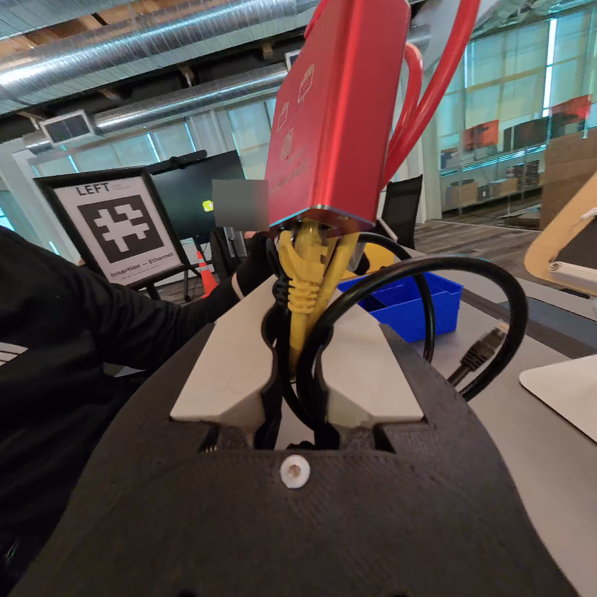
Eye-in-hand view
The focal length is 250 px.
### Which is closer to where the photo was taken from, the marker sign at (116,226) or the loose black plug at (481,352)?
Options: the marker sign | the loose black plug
the loose black plug

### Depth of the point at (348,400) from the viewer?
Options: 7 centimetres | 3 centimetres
7 centimetres

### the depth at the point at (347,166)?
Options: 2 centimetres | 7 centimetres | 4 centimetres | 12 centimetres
7 centimetres

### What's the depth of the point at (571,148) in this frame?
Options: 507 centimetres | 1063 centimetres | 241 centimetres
241 centimetres

